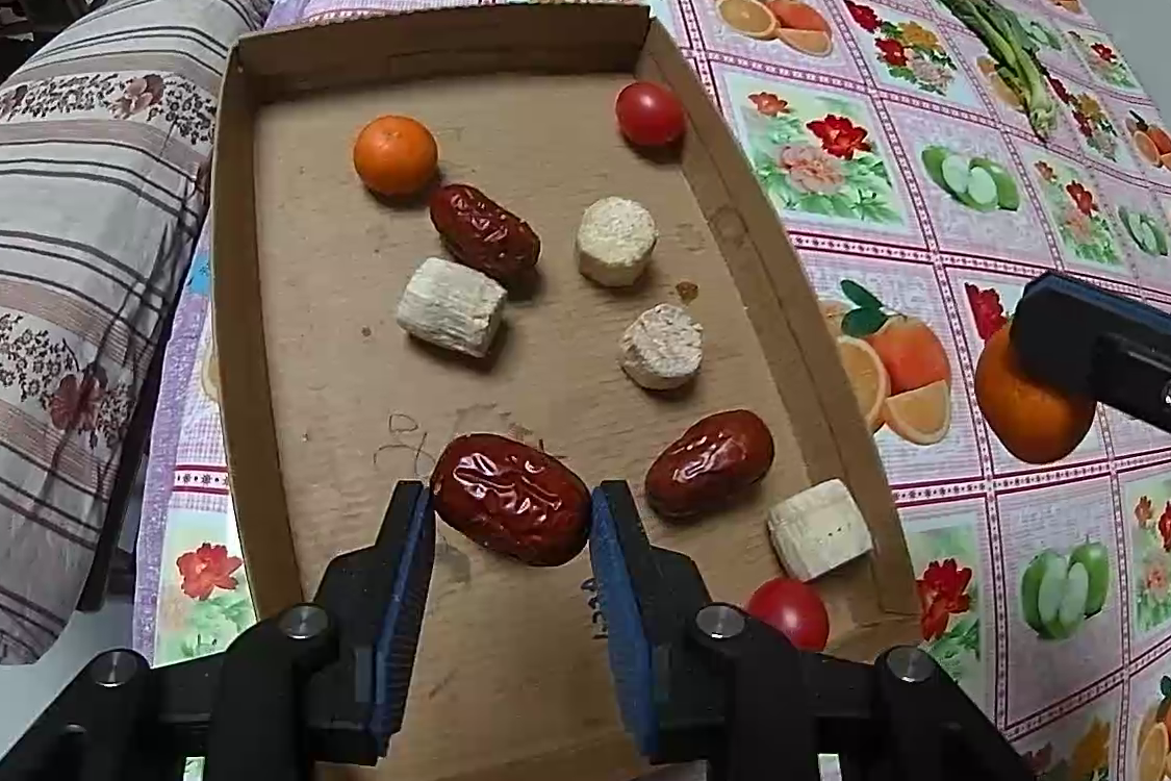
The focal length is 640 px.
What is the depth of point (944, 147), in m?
0.328
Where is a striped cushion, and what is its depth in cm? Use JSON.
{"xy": [22, 299], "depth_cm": 40.6}
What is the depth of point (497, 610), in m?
0.197
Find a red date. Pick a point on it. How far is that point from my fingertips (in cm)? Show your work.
Where the fingertips would meet: pixel (509, 503), depth ≈ 13.1 cm
Red date: pixel (513, 499), depth ≈ 11.6 cm
Forward = object depth - fingertip depth = 11.6 - 13.1 = -1.5 cm
Right of the fingertips ≈ 0.1 cm
Down from the fingertips ≈ -0.5 cm
Distance = √(forward² + right² + down²) = √((-1.5)² + 0.1² + (-0.5)²) = 1.6 cm
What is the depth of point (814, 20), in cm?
36.7
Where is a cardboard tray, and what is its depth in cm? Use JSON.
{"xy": [761, 236], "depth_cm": 25.1}
